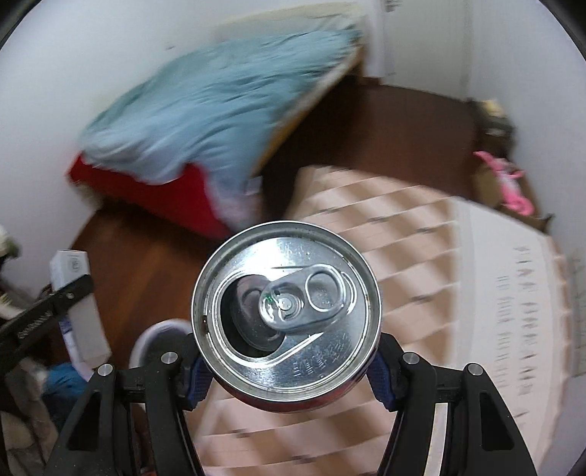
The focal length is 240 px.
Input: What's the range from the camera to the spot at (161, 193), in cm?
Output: ~75.1 cm
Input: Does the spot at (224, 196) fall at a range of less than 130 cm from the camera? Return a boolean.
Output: true
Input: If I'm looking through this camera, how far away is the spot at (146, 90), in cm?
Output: ~118.2 cm
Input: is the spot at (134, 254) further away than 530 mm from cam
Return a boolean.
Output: true
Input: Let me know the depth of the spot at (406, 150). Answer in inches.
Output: ~45.3 in
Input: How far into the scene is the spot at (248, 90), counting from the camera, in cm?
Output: ~56.5 cm
